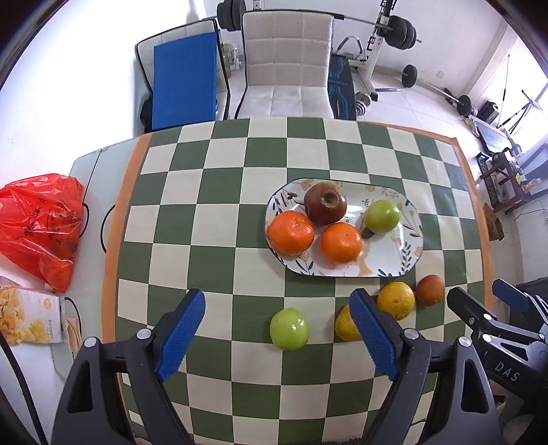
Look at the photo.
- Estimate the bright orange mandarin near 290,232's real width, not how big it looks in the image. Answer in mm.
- Approximately 62 mm
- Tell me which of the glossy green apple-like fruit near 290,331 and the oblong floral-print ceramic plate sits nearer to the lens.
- The glossy green apple-like fruit
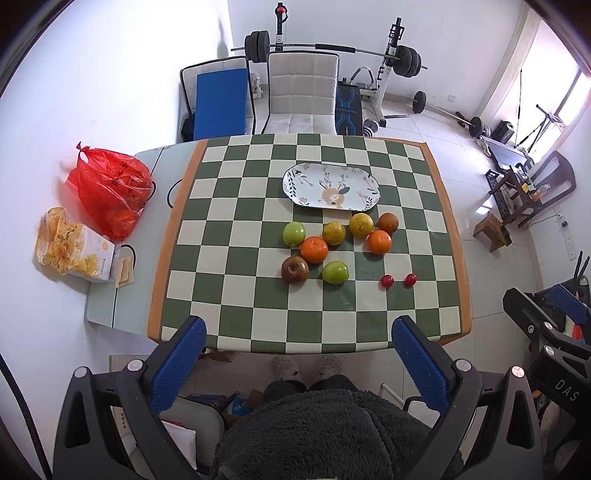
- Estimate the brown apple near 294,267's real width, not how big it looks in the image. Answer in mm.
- Approximately 60 mm
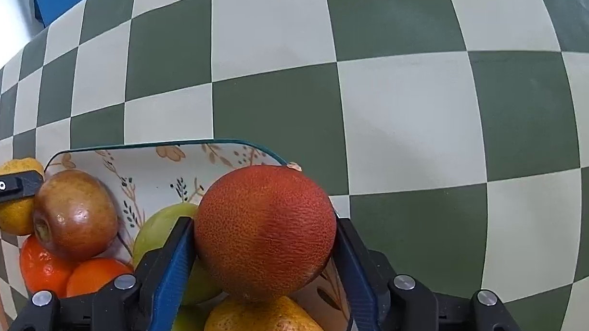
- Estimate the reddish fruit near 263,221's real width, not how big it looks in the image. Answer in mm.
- Approximately 49 mm
